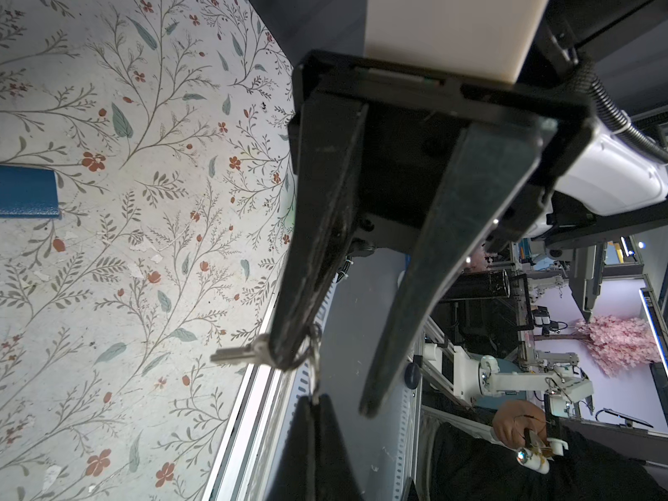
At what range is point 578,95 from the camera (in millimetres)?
92

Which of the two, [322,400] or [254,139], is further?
[254,139]

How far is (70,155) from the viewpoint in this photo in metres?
0.234

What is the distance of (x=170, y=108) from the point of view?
315mm

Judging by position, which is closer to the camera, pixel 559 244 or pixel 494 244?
pixel 494 244

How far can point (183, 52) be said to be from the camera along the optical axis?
1.111 feet

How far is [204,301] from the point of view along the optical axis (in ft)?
1.047

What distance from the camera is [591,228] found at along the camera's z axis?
0.339m

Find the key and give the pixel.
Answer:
(234, 355)

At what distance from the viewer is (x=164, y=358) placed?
27.6cm

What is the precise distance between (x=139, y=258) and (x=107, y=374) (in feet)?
0.335

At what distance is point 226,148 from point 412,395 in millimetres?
689

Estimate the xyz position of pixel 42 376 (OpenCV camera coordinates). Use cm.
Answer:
(-23.0, 9.3, 20.2)

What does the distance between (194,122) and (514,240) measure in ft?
1.181

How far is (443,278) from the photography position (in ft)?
0.251

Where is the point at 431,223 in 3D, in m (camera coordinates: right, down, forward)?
(0.026, -0.007, 0.079)

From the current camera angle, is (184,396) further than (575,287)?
No
